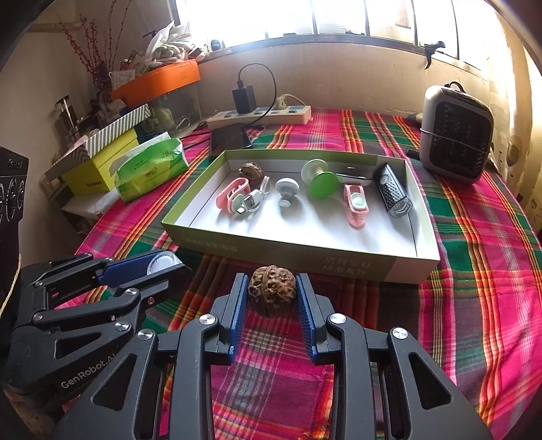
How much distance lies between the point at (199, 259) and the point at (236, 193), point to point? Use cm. 8.3 cm
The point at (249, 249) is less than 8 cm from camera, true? no
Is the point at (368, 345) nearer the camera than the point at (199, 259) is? yes
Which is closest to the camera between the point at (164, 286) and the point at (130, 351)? the point at (130, 351)
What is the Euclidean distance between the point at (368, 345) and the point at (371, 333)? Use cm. 0.8 cm
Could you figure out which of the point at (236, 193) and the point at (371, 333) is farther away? the point at (236, 193)
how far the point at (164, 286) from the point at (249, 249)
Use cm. 7.5 cm
